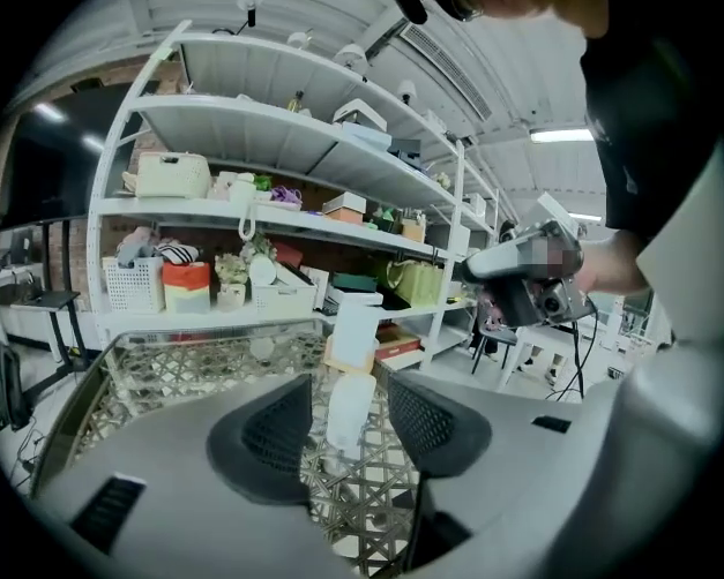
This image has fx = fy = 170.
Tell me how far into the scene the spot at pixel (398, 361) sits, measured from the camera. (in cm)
Depth: 127.7cm.
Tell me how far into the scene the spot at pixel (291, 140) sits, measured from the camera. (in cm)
Depth: 64.0cm.
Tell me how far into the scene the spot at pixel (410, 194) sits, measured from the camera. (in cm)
Depth: 117.7cm.
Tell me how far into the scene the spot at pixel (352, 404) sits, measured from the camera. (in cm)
Depth: 17.9cm.
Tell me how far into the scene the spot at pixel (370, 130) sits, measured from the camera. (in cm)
Depth: 64.1cm.
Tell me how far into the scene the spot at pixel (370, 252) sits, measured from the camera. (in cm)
Depth: 158.6cm.
